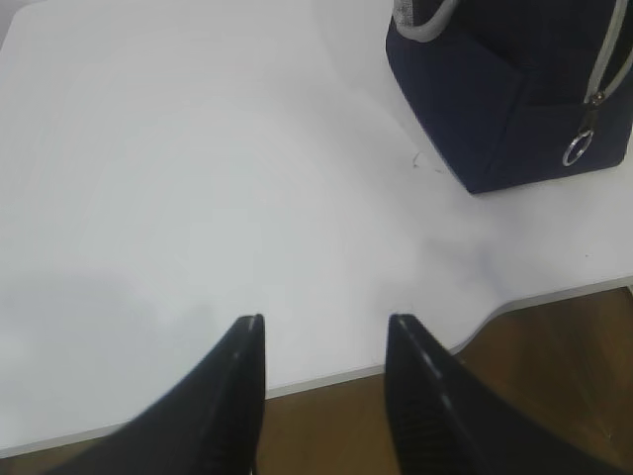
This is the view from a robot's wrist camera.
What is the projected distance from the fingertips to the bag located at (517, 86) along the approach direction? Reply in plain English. 230 millimetres ahead.
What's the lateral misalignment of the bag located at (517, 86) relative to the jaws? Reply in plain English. That's 126 millimetres right.
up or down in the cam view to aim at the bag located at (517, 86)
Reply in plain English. Up, in its own frame.
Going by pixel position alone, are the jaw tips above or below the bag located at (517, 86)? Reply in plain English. In the 2D image, the jaw tips are below the bag located at (517, 86).
